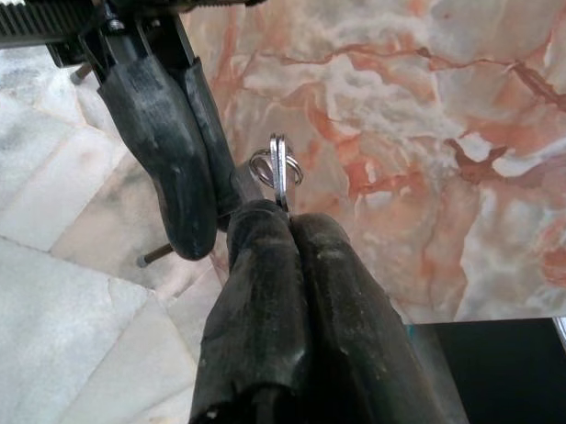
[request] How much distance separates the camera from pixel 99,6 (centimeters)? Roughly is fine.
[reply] ~11 centimeters
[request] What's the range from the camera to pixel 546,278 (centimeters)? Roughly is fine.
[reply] ~32 centimeters
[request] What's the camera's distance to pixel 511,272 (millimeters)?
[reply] ~340 millimeters
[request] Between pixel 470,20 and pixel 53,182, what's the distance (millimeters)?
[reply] ~818 millimeters
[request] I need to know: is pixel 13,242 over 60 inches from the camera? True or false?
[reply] false
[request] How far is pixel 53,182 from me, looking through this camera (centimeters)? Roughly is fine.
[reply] ~79 centimeters
